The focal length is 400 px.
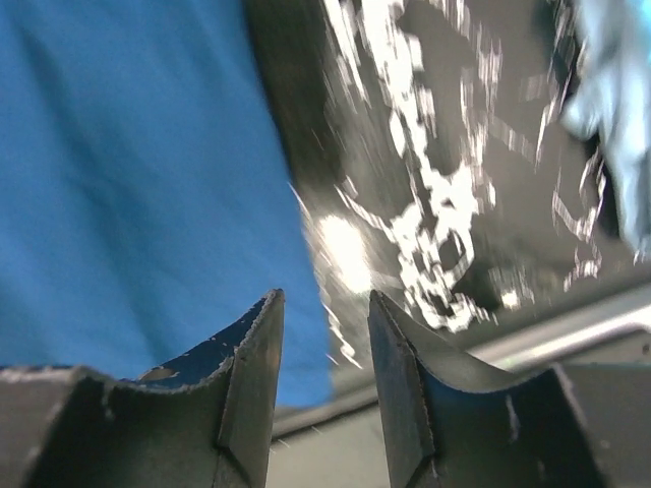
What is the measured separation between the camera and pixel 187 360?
0.276ft

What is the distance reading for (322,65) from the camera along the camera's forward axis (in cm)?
20.7

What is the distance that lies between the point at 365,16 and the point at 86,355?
0.256m

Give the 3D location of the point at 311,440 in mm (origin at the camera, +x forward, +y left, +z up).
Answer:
(299, 13, -145)

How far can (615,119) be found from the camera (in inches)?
8.47

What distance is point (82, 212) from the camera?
0.702ft

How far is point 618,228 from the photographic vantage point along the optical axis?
262 millimetres

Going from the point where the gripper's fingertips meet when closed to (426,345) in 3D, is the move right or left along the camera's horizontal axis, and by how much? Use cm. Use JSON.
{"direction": "right", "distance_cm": 2.4}

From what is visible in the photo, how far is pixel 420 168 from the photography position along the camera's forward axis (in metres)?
0.233

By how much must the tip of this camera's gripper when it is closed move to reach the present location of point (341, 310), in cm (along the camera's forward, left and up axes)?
(11.3, -0.9, -2.2)

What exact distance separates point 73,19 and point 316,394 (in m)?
0.259

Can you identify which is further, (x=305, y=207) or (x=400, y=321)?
(x=305, y=207)

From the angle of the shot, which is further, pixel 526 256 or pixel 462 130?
pixel 526 256

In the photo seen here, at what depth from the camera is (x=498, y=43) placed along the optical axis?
0.212 meters

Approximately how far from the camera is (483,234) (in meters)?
0.253

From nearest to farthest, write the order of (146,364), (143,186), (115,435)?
(115,435), (143,186), (146,364)

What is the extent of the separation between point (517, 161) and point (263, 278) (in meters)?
0.168

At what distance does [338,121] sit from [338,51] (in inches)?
1.38

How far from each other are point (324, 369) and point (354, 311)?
4.9 centimetres

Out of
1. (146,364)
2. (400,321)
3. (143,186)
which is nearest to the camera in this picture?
(400,321)

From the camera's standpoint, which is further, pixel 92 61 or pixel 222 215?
pixel 222 215

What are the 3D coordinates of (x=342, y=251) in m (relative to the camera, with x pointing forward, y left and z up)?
(0.247, -0.008, -0.002)

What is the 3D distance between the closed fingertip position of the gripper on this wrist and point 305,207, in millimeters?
96

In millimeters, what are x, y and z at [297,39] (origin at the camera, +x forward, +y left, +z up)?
(201, 16, 106)

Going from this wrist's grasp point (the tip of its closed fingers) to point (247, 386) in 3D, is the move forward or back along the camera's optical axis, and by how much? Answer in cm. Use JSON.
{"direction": "back", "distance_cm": 6.2}

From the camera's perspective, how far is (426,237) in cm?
24.9

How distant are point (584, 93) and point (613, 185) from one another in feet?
0.226
